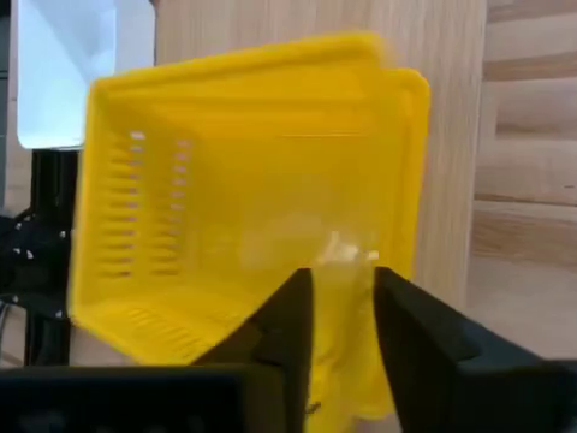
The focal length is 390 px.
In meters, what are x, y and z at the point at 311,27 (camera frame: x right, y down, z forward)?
(0.012, -0.099, 0.203)

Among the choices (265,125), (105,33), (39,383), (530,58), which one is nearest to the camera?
(39,383)

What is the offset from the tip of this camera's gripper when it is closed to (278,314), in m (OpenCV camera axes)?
(-0.018, 0.000, -0.033)

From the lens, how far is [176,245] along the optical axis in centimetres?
21.2

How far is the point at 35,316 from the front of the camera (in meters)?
0.574

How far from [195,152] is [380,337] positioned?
5.94 inches

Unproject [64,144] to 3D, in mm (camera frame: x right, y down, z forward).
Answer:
(-253, -81, 454)

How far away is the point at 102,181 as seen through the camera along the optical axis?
0.188m

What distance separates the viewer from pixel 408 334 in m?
0.077

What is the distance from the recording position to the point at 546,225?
0.894ft

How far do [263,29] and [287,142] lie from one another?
80 mm

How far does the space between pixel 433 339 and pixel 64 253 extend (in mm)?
570

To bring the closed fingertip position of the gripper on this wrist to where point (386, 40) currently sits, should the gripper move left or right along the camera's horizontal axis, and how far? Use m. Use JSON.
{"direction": "right", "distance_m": 0.030}

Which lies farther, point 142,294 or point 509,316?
point 509,316

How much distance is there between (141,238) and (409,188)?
0.466ft

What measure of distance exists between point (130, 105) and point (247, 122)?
0.057 metres

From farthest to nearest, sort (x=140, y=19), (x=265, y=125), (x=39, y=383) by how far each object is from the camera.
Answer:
(x=140, y=19) > (x=265, y=125) > (x=39, y=383)

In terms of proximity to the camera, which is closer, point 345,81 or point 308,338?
point 308,338

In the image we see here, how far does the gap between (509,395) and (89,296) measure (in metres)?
0.186

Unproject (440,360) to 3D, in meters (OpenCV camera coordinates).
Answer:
(0.025, 0.023, 0.062)

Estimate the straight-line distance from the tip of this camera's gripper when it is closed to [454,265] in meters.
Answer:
0.082

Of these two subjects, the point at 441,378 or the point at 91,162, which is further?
the point at 91,162

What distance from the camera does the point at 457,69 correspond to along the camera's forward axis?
0.545ft

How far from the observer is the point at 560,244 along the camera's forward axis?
0.268 m

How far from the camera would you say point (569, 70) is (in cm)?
26.4

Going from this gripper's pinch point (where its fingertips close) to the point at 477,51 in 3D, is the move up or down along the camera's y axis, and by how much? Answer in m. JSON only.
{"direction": "up", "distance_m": 0.089}

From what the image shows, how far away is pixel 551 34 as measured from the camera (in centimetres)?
26.9
